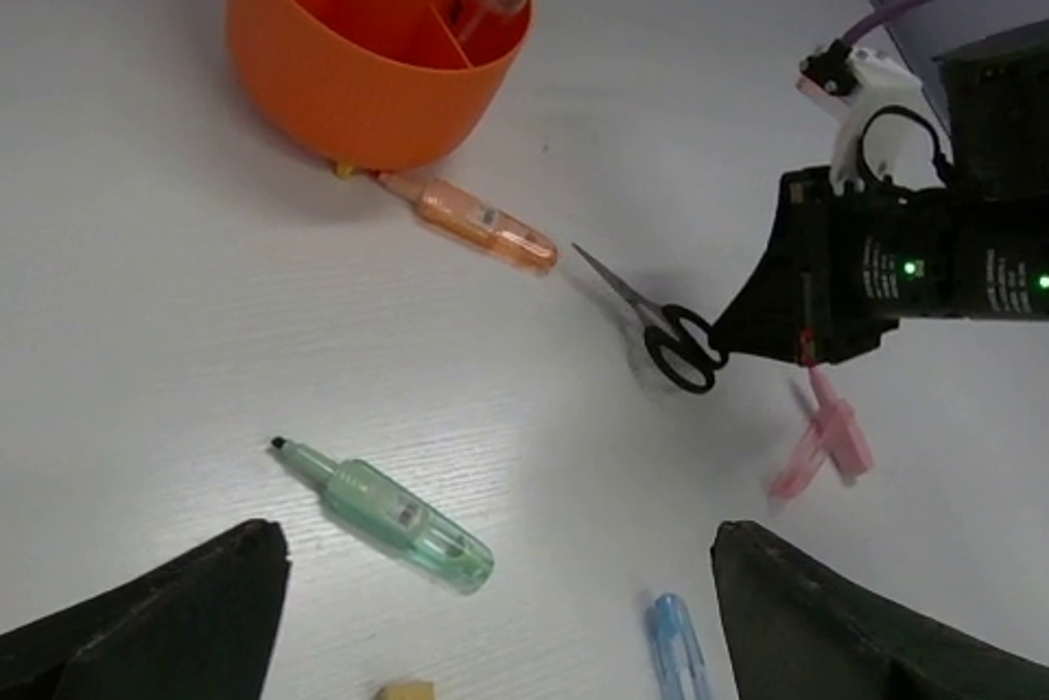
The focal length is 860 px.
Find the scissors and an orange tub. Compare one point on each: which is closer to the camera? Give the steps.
Scissors: at (689, 366), depth ≈ 52.4 cm
Orange tub: at (350, 60), depth ≈ 39.2 cm
Depths: 39.2 < 52.4
Closer: orange tub
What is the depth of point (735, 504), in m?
0.497
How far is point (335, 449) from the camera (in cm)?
40.3
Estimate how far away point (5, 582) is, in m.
0.322
